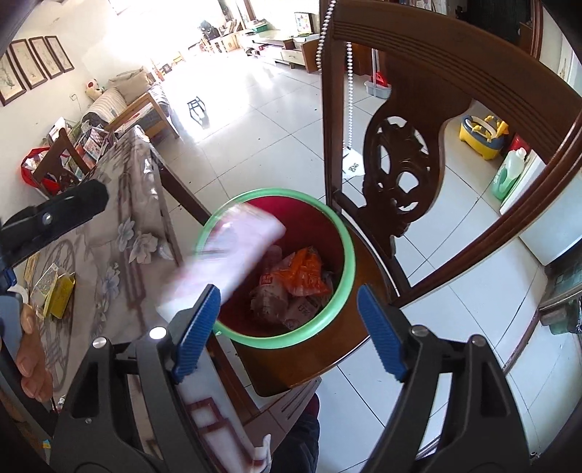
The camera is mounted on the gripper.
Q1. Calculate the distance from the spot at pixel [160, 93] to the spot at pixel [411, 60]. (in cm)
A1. They're about 276.1cm apart.

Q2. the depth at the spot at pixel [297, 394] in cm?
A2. Somewhere near 42.8cm.

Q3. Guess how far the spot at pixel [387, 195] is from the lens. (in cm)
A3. Somewhere near 36.1cm.

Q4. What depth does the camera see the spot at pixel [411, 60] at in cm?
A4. Depth: 18.3cm.

